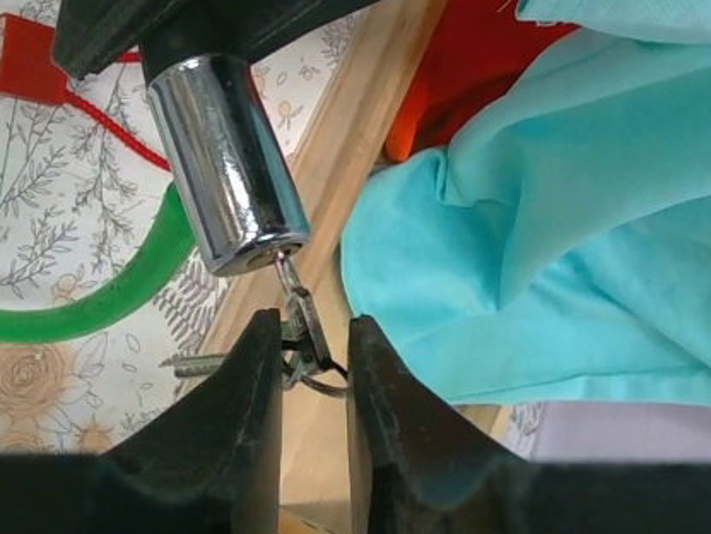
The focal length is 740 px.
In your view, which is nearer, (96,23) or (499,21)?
(96,23)

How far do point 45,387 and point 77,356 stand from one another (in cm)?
2.1

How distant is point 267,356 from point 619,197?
0.834ft

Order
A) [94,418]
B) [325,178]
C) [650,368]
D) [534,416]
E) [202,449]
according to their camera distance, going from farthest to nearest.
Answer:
[534,416] → [650,368] → [325,178] → [94,418] → [202,449]

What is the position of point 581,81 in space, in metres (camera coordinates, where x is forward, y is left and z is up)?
(0.305, -0.093, 0.076)

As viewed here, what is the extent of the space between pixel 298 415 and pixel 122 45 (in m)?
0.349

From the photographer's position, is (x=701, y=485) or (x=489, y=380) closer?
(x=701, y=485)

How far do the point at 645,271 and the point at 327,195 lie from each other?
230mm

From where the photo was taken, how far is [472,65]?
488 mm

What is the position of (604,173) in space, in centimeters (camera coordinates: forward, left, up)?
(33.4, -11.1, 4.2)

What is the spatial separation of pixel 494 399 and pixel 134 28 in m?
0.439

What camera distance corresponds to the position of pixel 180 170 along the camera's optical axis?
0.139 m

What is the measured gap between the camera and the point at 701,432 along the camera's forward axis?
1.962ft

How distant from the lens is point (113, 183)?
361 millimetres

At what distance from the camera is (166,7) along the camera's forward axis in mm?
136

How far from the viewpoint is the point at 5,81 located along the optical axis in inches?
11.87

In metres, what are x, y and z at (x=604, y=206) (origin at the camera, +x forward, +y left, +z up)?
(0.341, -0.113, 0.028)

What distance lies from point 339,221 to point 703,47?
7.84 inches

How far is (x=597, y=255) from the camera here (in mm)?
513

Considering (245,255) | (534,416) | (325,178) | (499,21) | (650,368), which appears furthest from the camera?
(534,416)

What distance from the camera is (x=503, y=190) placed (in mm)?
435

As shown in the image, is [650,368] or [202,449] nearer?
[202,449]

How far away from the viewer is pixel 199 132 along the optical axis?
5.39 inches
